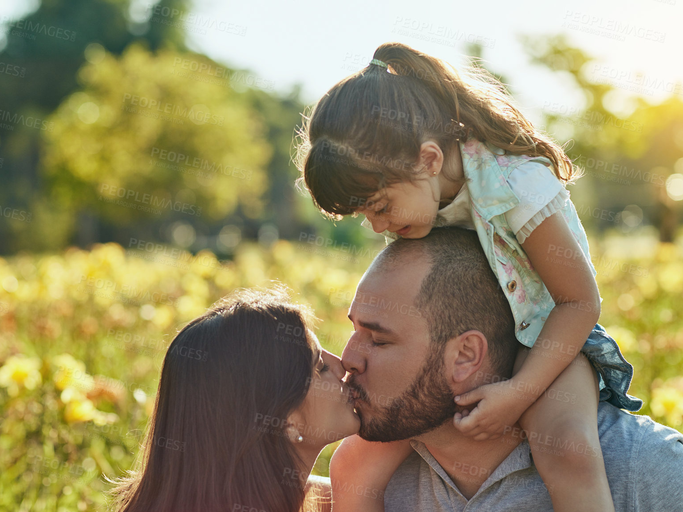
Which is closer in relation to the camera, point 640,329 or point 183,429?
point 183,429

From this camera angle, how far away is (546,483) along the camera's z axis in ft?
6.59

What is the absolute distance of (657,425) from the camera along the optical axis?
210cm

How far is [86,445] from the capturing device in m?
3.38

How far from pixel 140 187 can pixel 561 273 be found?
18.1 m

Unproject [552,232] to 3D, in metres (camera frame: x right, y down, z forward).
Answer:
(0.73, -0.08, 2.13)

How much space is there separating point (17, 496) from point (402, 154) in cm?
265

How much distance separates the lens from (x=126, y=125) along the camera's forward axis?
51.8 feet

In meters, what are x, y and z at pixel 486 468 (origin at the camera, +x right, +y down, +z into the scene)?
(0.52, 0.76, 2.19)

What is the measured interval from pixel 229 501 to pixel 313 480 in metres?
0.85

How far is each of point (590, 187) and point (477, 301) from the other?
32.4 meters

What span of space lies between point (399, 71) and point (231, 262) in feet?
22.9

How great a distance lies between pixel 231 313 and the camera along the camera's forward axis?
211 centimetres

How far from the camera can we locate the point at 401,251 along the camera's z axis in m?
2.32

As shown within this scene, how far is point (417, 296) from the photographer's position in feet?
7.25

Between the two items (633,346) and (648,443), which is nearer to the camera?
(648,443)

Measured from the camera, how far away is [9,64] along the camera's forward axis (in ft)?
122

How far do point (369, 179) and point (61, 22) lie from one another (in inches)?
1630

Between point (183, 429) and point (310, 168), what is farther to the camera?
point (310, 168)

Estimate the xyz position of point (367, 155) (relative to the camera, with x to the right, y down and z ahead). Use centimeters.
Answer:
(10, -37, 228)

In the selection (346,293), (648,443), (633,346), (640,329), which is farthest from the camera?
(346,293)

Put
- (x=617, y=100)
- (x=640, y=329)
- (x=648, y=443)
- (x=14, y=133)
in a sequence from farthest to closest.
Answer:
(x=14, y=133)
(x=617, y=100)
(x=640, y=329)
(x=648, y=443)

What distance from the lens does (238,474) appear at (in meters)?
2.03
